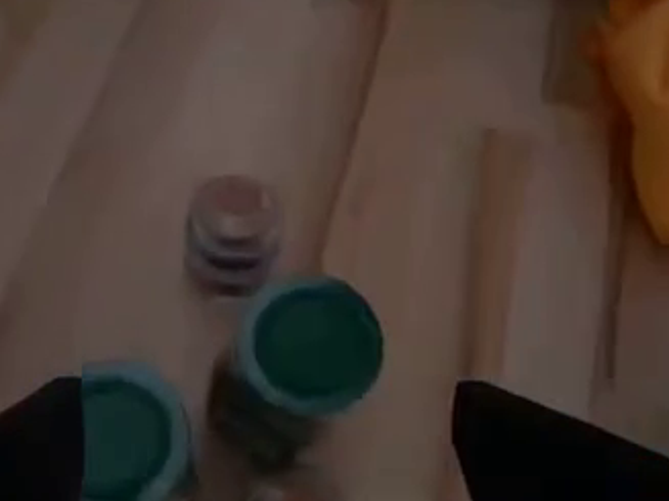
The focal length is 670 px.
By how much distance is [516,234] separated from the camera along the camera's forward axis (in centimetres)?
35.6

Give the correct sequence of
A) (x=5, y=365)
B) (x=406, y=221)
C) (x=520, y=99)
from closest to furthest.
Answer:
1. (x=5, y=365)
2. (x=406, y=221)
3. (x=520, y=99)

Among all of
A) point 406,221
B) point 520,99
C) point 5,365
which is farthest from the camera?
point 520,99

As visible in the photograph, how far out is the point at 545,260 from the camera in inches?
13.88

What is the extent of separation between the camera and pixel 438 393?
31.1 centimetres

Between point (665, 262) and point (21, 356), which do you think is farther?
point (665, 262)

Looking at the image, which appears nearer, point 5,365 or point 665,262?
point 5,365

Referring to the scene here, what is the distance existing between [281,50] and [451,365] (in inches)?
7.62

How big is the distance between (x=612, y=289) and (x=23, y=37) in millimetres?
334

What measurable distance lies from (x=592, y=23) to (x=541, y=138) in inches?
3.66

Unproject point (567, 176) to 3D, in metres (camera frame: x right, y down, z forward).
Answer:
(0.119, -0.038, 0.378)

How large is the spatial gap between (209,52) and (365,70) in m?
0.086

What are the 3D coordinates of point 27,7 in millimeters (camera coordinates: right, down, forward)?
(-172, -138, 359)

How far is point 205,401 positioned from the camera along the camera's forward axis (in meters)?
0.285

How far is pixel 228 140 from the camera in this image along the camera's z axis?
346 millimetres

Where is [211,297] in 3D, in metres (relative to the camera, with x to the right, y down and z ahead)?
(-0.057, 0.022, 0.306)

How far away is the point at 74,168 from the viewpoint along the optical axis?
12.66 inches

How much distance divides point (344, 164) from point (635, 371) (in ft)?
0.555

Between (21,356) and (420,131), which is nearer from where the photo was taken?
(21,356)

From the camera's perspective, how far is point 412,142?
1.206 ft

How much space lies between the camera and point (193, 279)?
30.8 cm

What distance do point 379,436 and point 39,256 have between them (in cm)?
17.7

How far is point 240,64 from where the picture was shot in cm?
36.9
